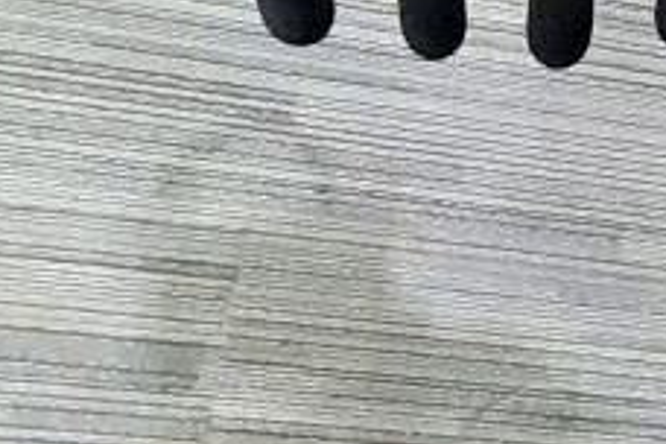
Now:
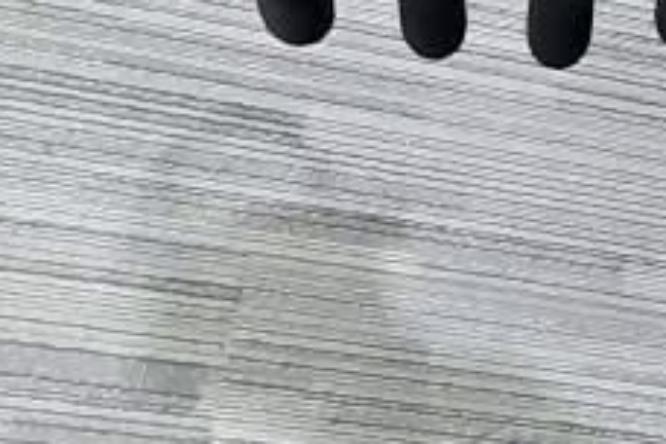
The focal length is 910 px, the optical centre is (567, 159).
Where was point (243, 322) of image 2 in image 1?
[240, 301]
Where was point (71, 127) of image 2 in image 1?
[60, 110]
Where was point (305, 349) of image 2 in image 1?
[303, 325]
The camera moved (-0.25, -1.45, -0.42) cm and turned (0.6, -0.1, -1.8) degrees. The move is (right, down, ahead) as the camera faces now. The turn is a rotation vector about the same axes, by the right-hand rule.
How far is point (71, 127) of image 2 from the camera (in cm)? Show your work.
Match in image 1: (60, 110)
Lens distortion: small
With the camera's turn undone = (60, 110) rotated by (-0.6, 0.1, 1.8) degrees = (64, 104)
Shift in y = 104 - 127 = -23 px
Pixels from centre = 104 - 159 = -55 px
Depth = (focal length · move down - pixels from centre · move ahead) / shift = (910 · (-1.45) - (-55) · (-0.42)) / (-23) = (-1319.5 - 23.1) / (-23) = -1342.6 / (-23) = 58.4 cm
